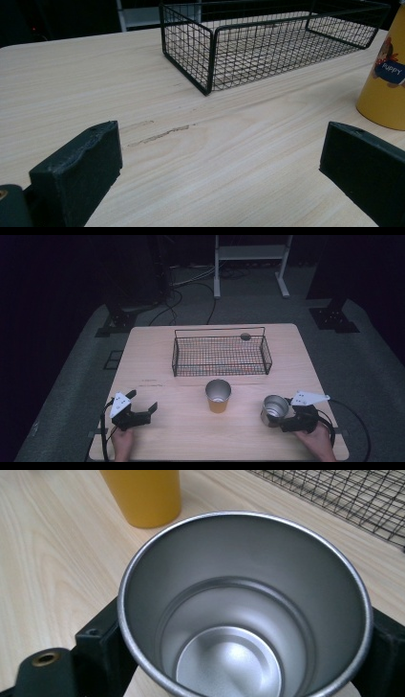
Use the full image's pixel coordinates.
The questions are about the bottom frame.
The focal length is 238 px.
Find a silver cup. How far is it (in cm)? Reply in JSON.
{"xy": [245, 617], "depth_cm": 12.6}
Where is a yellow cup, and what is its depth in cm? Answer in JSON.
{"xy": [138, 487], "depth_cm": 19.2}
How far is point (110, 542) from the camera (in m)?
0.221
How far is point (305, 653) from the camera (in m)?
0.096
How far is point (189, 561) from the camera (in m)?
0.099
